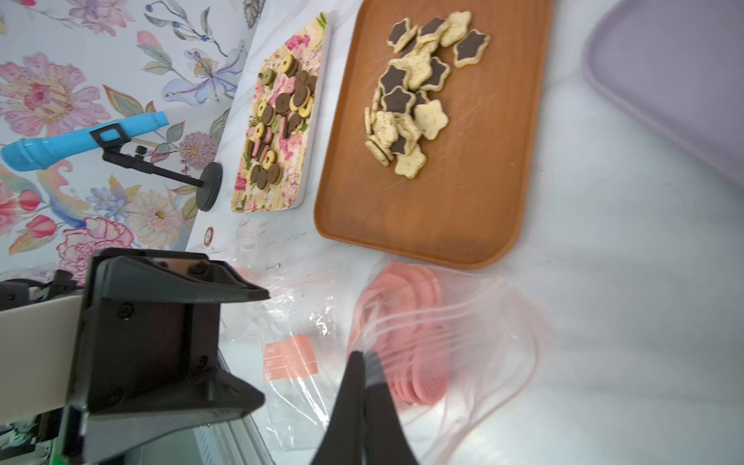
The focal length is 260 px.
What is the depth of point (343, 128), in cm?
33.0
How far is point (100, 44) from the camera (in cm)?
51.8
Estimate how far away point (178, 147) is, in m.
0.647
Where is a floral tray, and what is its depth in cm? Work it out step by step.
Pixel: (262, 197)
Edge pixels: (264, 211), (304, 26)
Size in pixels = sqrt((304 - 264)^2 + (211 - 26)^2) = 189 px
Actual size: about 29.7 cm
Depth = focal length * actual size / size in pixels = 260 * 29.7 / 189 = 40.9 cm
